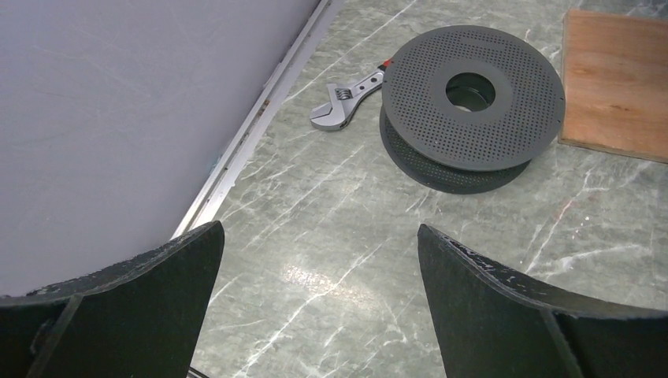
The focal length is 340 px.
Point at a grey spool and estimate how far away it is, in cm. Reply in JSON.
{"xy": [469, 67], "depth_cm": 39.4}
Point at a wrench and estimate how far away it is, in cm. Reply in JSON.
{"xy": [332, 114], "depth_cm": 44.5}
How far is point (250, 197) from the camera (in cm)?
42.4
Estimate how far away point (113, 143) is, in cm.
32.8
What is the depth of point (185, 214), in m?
0.466
